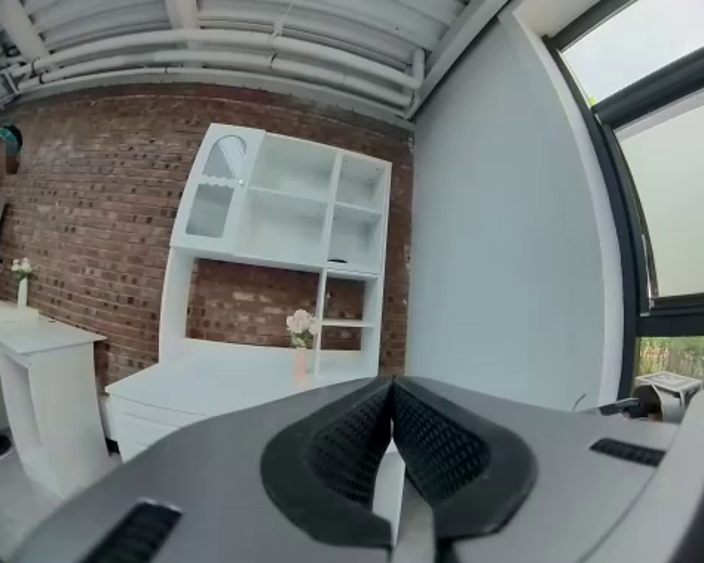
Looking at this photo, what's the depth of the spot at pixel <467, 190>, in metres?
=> Looks like 0.984 metres.
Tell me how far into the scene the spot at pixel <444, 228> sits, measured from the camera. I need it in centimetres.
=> The depth is 115.4 centimetres.
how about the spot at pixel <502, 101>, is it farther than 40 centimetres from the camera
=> yes
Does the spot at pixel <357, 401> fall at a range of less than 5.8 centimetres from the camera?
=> no
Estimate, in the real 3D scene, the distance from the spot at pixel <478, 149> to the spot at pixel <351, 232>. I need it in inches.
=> Straight line: 33.7 inches.
